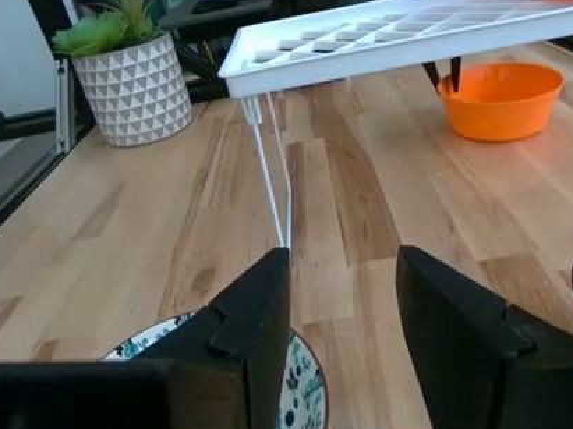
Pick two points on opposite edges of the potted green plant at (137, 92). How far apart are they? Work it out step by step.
Real size ≈ 17.5 cm
Opposite edges: (100, 16), (159, 138)
Size in the image = √((159 − 100)² + (138 − 16)²) = 136 px
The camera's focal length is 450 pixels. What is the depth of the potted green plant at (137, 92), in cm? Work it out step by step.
Distance from the camera = focal length × real size / size in the image = 450 × 17.5 / 136 = 57.9 cm
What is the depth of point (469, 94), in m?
0.498
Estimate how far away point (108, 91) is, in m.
0.574
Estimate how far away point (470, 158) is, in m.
0.430
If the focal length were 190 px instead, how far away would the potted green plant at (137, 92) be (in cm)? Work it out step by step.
Distance from the camera = focal length × real size / size in the image = 190 × 17.5 / 136 = 24.4 cm
